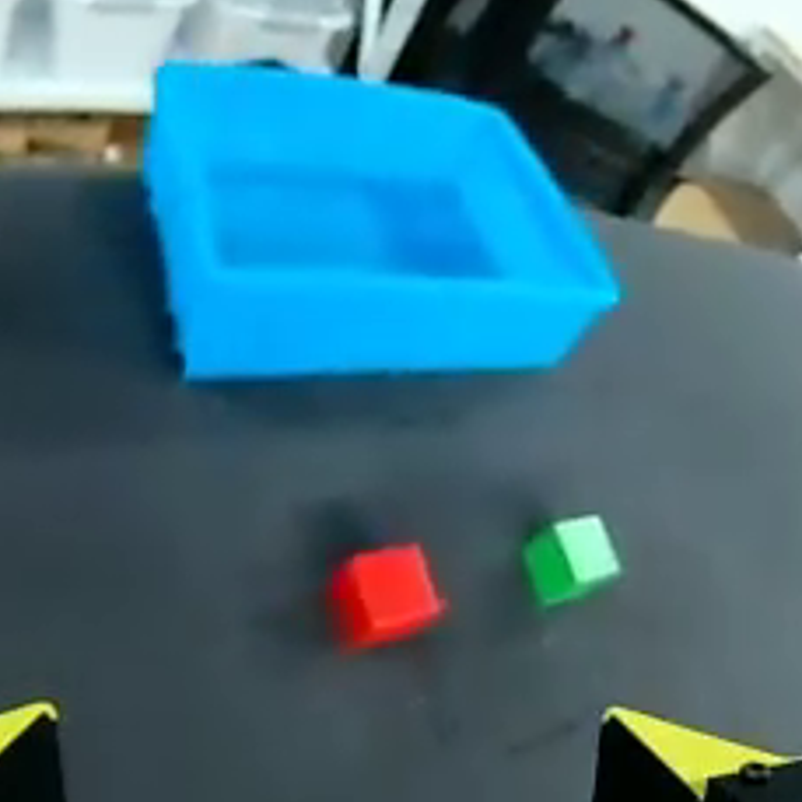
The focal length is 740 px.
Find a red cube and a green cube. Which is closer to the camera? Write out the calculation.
Red cube: pixel (386, 604), depth ≈ 27.5 cm
Green cube: pixel (572, 555), depth ≈ 31.8 cm
Comparison: 27.5 < 31.8
Closer: red cube
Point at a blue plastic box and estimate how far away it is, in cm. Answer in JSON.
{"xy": [348, 222], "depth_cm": 42.8}
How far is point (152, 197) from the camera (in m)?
0.378
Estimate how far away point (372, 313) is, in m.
0.326
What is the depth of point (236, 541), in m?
0.296
